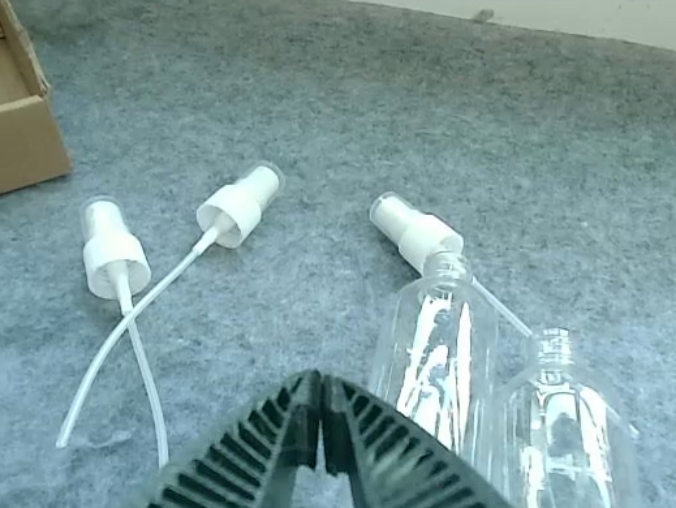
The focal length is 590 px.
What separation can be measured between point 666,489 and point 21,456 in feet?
0.700

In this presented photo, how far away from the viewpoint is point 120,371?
0.710 ft

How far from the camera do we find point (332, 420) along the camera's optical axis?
0.114 meters

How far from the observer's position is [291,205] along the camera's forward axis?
280mm

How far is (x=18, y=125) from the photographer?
0.846 ft

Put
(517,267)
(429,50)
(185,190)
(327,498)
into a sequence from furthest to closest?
(429,50) → (185,190) → (517,267) → (327,498)

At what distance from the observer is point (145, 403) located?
8.20 inches

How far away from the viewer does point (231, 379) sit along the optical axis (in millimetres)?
215

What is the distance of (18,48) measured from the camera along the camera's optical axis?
0.316 m

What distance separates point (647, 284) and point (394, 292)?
113 mm

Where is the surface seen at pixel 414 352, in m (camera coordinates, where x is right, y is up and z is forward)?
(0.025, -0.033, 0.192)

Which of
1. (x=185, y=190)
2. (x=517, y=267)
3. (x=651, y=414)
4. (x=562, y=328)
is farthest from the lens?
(x=185, y=190)

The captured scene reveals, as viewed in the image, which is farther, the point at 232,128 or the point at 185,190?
the point at 232,128

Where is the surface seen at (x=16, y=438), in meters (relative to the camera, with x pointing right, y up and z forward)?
(-0.107, -0.061, 0.199)

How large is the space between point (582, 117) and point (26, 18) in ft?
1.156

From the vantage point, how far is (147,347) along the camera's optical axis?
0.224 meters

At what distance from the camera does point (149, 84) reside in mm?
345

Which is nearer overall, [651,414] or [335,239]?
[651,414]

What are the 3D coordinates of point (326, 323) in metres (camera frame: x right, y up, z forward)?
(-0.005, -0.028, 0.233)

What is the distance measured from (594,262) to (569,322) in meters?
0.039

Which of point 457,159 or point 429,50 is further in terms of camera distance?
point 429,50

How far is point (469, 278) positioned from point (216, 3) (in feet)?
0.929

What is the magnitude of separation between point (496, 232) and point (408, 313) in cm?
8.0
